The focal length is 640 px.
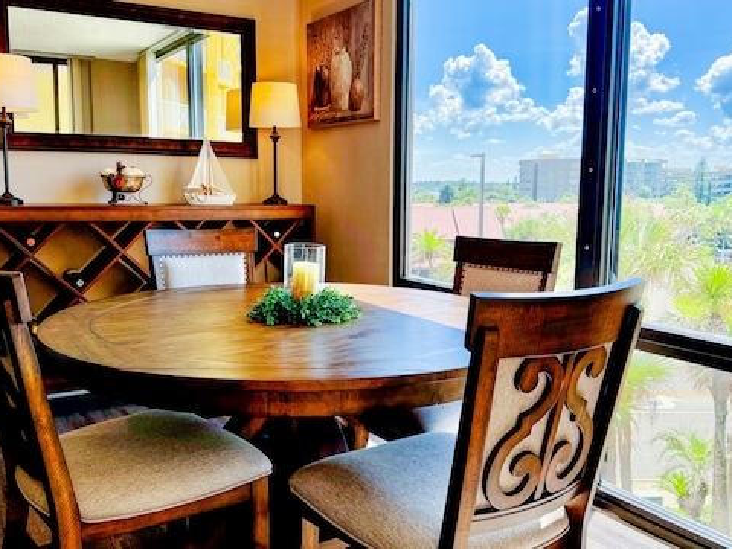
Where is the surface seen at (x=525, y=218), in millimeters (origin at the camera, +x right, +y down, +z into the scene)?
(651, -228, 2629)

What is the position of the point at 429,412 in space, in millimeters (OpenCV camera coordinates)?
(194, 424, 1966)

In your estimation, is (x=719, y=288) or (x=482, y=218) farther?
(x=482, y=218)

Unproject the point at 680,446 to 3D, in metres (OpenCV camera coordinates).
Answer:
(1.02, 0.56, 2.09)

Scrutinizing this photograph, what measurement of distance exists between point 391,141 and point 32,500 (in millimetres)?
2441

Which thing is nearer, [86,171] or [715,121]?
[715,121]

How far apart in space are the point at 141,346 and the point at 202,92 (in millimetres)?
2642

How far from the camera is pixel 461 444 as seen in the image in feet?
3.49

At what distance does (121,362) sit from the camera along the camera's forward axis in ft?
4.43

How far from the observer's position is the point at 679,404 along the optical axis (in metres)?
2.08

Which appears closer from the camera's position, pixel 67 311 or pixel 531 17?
pixel 67 311

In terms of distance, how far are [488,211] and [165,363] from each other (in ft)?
6.04

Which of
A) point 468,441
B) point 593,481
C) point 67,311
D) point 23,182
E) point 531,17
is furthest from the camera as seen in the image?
point 23,182

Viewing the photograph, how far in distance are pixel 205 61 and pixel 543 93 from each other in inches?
84.5

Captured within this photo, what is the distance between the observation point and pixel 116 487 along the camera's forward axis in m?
1.38

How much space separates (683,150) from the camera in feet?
6.68

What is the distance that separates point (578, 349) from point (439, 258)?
2081 mm

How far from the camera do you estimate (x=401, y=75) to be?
3257 millimetres

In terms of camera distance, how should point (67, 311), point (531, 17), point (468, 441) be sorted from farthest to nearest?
point (531, 17)
point (67, 311)
point (468, 441)

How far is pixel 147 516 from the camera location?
4.51ft

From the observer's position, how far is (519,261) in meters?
2.25

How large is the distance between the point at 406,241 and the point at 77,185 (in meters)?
1.85

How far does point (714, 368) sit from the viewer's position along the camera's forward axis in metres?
1.94
